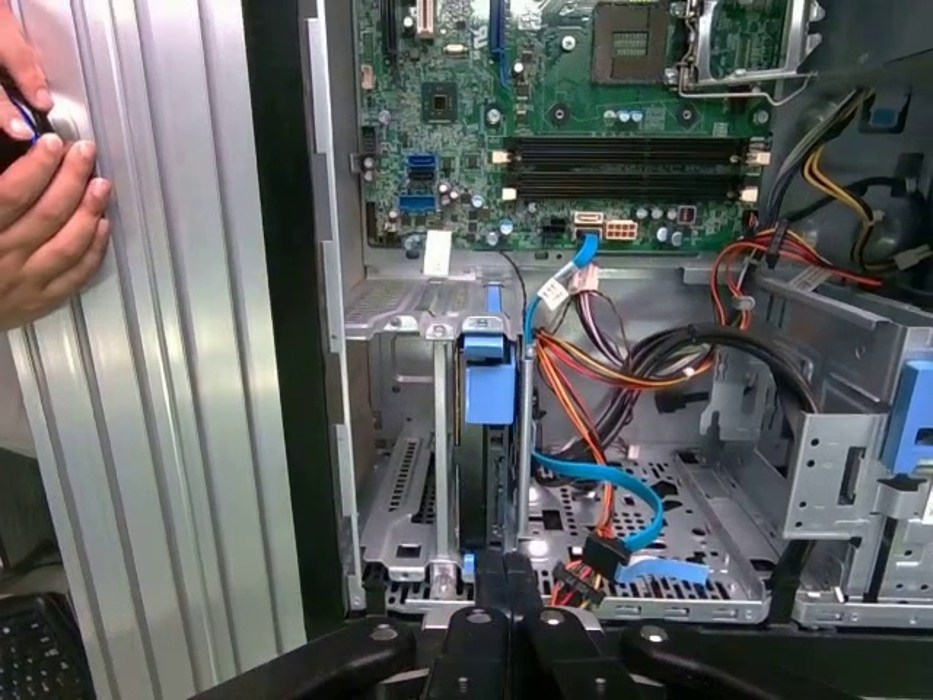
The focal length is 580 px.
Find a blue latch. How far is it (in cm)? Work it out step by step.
Pixel: (908, 444)
Opposite edges: (907, 363), (907, 473)
Size in pixels = 473 - 363 = 110 px
Physical size ≈ 4.5 cm
Depth = focal length · physical size / size in pixels = 580 · 4.5 / 110 = 23.7 cm
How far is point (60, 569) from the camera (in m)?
0.643
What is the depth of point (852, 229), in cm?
36.1
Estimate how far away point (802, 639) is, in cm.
25.6
